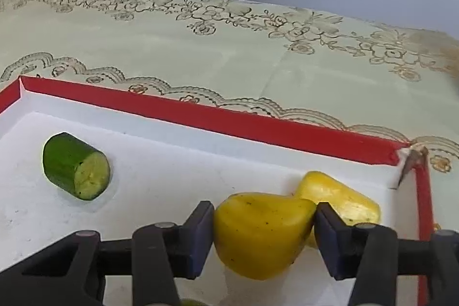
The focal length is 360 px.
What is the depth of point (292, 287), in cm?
17.2
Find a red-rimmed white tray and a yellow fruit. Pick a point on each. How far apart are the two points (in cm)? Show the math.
Red-rimmed white tray: pixel (173, 154), depth ~ 24.3 cm
Yellow fruit: pixel (260, 231), depth ~ 12.3 cm
Offset across the image ~ 6.3 cm
Depth offset = 24.3 - 12.3 = 12.0 cm
Distance = sqrt(offset across the image**2 + depth offset**2) = sqrt(6.3**2 + 12.0**2) = 13.6 cm
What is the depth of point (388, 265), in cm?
7.4
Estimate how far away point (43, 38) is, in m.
0.392
